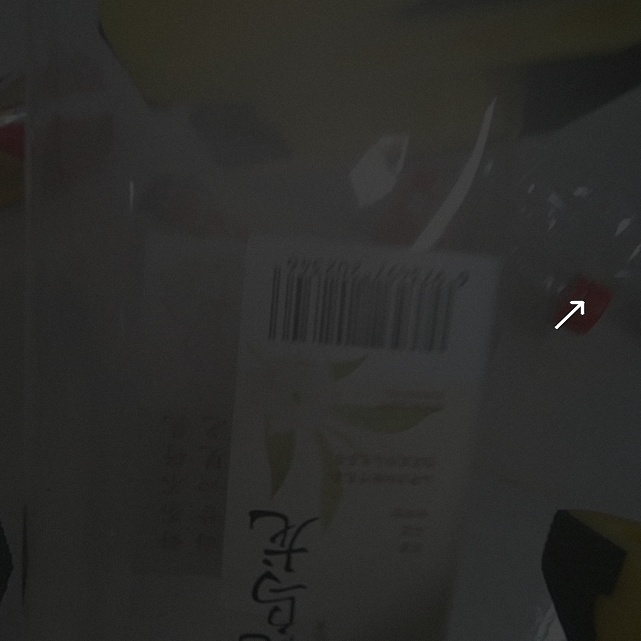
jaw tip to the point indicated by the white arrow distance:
26.1 centimeters
